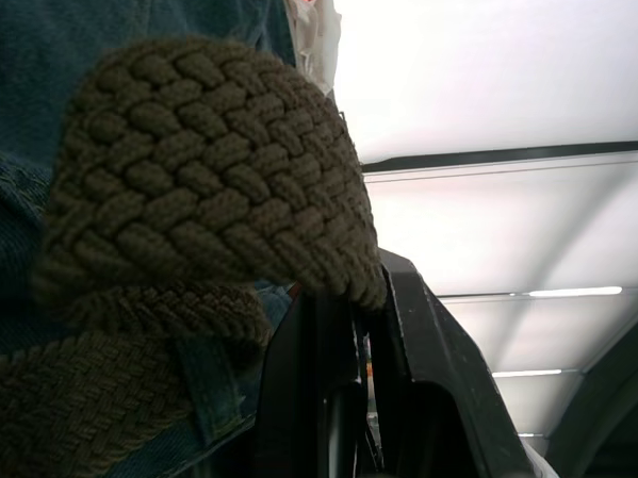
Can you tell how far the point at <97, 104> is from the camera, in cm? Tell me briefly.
Around 6.2 cm.
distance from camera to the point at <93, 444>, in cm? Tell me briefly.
The point at <93, 444> sits about 9.3 cm away.
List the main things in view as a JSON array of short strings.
["braided belt", "blue denim garment", "black gripper fingers", "white panels overhead"]
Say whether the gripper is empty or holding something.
holding something
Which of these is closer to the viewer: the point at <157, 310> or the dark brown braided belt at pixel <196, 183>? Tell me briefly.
The closer one is the dark brown braided belt at pixel <196, 183>.
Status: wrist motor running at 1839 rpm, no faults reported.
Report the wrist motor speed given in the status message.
1839 rpm
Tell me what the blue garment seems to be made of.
denim
